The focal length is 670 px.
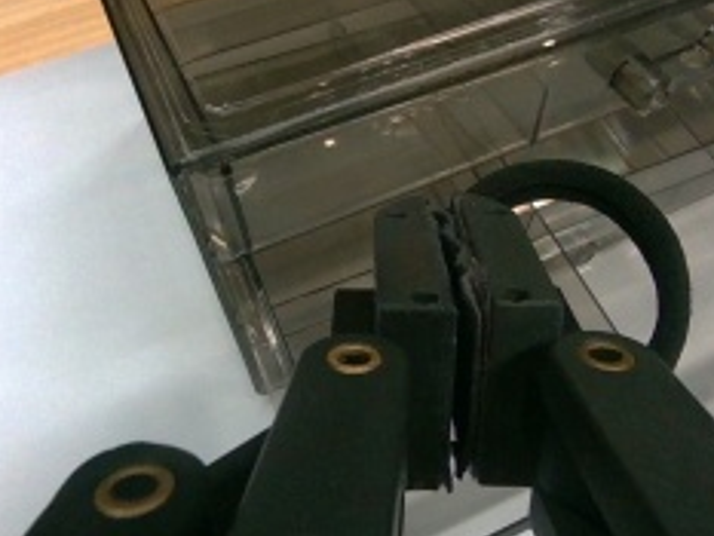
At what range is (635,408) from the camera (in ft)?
0.215

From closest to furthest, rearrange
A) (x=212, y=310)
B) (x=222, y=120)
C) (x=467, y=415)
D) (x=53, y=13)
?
(x=467, y=415) → (x=222, y=120) → (x=212, y=310) → (x=53, y=13)

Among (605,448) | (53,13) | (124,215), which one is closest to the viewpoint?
(605,448)

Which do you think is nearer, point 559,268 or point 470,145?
point 470,145

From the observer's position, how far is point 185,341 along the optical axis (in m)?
0.215

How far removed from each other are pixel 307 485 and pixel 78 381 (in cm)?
17.3

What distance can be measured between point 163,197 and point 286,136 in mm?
134

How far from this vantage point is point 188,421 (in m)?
0.202

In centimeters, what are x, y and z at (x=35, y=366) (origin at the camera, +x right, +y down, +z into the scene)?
(-10.0, 3.0, 21.2)

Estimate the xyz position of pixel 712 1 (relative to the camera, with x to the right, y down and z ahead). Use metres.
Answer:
(0.082, -0.061, 0.146)

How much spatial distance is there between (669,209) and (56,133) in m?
0.234

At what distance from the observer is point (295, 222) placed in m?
0.143

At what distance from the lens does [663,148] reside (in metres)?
0.201

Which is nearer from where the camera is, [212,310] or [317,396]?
[317,396]

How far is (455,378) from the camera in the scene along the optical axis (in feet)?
0.281

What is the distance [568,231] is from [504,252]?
148mm

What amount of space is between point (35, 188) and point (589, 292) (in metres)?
0.202

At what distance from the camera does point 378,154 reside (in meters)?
0.138

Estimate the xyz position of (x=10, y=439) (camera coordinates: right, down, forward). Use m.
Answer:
(-0.101, 0.050, 0.200)

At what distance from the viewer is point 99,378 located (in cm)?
20.9

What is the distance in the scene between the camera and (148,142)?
0.258m

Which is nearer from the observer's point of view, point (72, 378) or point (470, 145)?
point (470, 145)

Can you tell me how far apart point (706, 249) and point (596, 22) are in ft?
0.402
